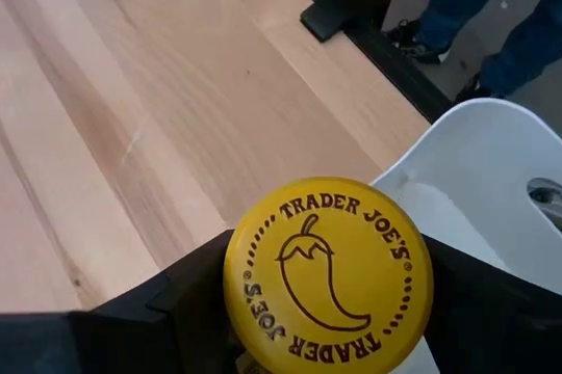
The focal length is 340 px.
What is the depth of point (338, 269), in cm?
7.5
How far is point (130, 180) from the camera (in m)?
0.21
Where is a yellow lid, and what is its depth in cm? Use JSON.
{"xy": [329, 271], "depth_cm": 7.5}
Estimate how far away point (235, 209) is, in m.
0.20
